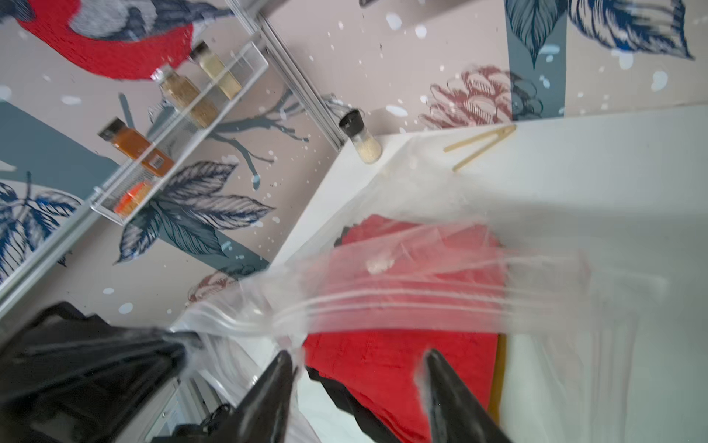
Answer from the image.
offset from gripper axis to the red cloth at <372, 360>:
Right by 2.1 cm / down by 21.4 cm
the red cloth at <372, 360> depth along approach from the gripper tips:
15.3 cm
